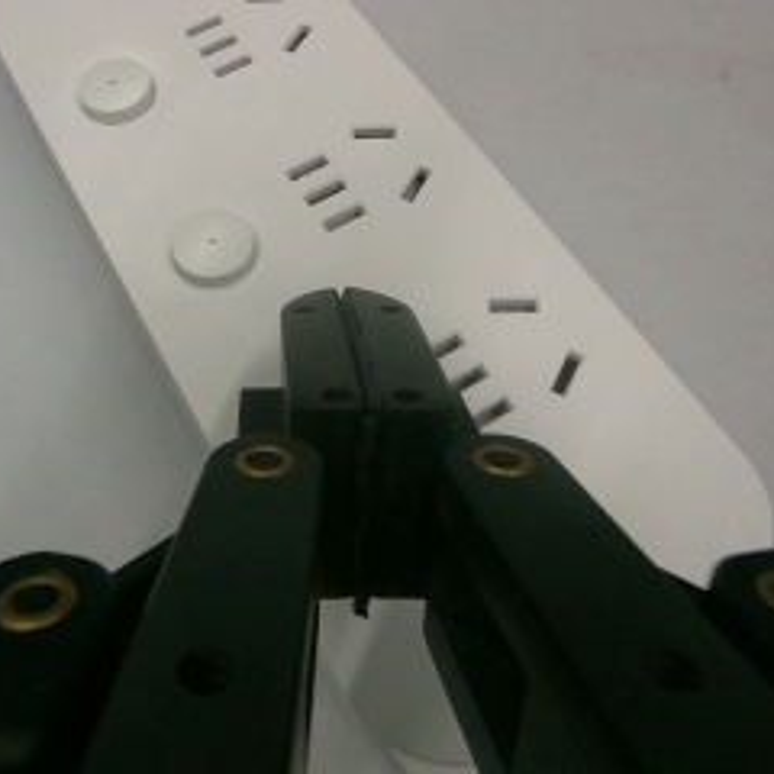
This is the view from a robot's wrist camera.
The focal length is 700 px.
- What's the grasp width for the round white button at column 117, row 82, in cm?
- Maybe 1.4cm.
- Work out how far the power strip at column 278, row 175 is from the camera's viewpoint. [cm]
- About 12.5cm.
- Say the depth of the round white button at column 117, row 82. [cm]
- About 13.4cm.
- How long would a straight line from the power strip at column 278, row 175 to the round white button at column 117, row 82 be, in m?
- That's roughly 0.039m.
